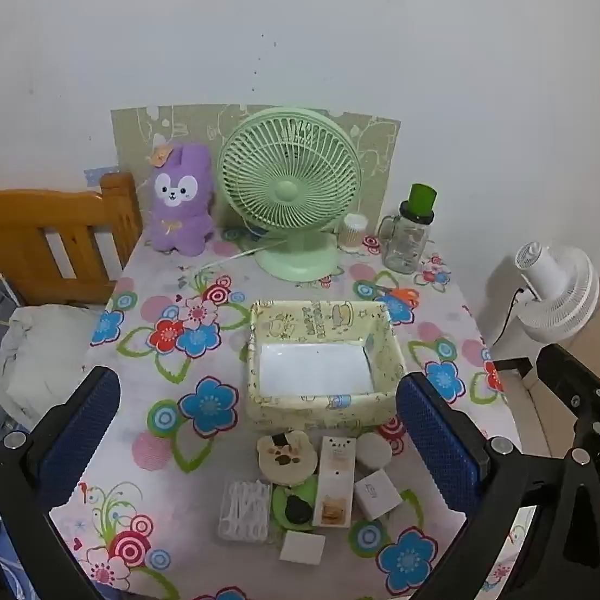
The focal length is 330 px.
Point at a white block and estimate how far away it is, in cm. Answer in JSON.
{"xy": [301, 547], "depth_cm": 27.6}
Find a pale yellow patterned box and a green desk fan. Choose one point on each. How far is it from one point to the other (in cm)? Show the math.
Pale yellow patterned box: at (277, 321), depth ≈ 47.8 cm
Green desk fan: at (289, 167), depth ≈ 44.2 cm
Difference in the image plane ≈ 21.6 cm
Depth difference = 47.8 - 44.2 = 3.6 cm
Straight-line distance = sqrt(difference in the image plane^2 + depth difference^2) = sqrt(21.6^2 + 3.6^2) = 21.9 cm
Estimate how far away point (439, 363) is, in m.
0.489
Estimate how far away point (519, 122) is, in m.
0.537
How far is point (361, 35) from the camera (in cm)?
47.8
